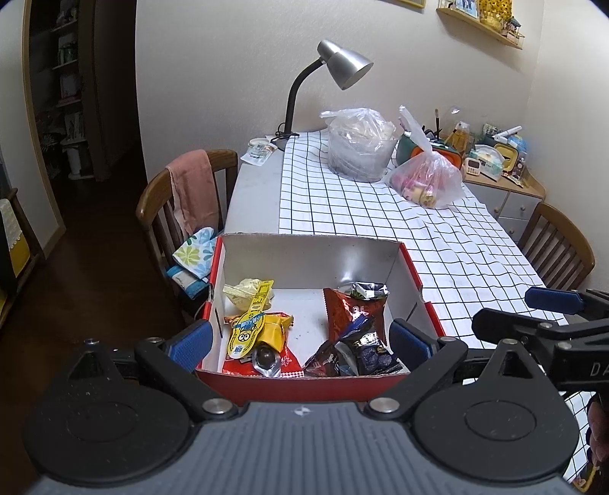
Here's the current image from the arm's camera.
What's the depth of the spot at pixel (86,147) in this frame, in cm? Roughly is fine. Say it as you would aloud.
Answer: Two hundred seven centimetres
the camera and the spot at pixel (249,378) less than 15 centimetres apart?
Answer: No
How far into the scene is the spot at pixel (114,56), counting from the camera, in cm? Roughly is fine. Say it as you would aloud.
Answer: One hundred sixty-seven centimetres
Give me the depth of the spot at pixel (378,245). Measure in cm. Roughly is fine. Say it as you would aloud.
Answer: Forty-three centimetres
Range to the spot at pixel (362,264), in cm? Roughly is fine. Say it as you would aloud.
Answer: Forty-five centimetres
Okay, the spot at pixel (83,270) versus the spot at pixel (113,60): which one's closer to the camera?
Answer: The spot at pixel (83,270)
